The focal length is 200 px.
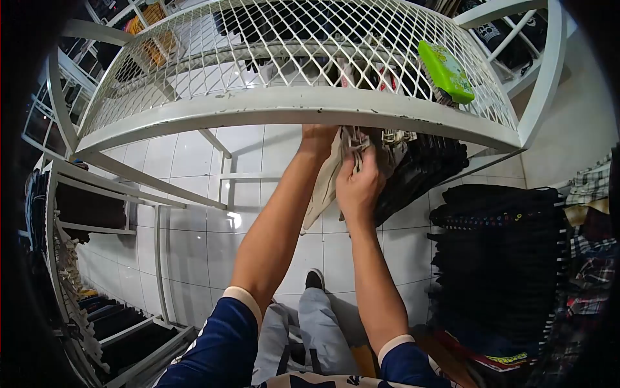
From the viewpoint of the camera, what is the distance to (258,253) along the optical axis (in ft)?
0.886

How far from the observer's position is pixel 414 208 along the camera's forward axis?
1298mm

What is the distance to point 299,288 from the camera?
1116 millimetres

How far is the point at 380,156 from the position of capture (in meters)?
0.419

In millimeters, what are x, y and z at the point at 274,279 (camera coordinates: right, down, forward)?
(-74, 135, 287)

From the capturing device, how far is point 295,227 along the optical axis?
1.003ft

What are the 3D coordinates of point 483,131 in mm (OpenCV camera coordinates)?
(236, -90, 207)

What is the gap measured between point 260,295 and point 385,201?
368mm

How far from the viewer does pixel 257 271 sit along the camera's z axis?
267 mm

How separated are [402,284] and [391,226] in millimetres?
459

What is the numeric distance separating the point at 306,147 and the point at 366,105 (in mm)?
132

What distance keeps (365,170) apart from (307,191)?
96 millimetres

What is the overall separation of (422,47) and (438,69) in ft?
0.178

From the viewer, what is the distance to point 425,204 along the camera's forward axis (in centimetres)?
131.2

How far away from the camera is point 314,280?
3.822 feet

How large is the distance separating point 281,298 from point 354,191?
1212 millimetres

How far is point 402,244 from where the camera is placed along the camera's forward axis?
4.108 feet

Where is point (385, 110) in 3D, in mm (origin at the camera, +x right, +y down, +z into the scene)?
(70, -89, 196)
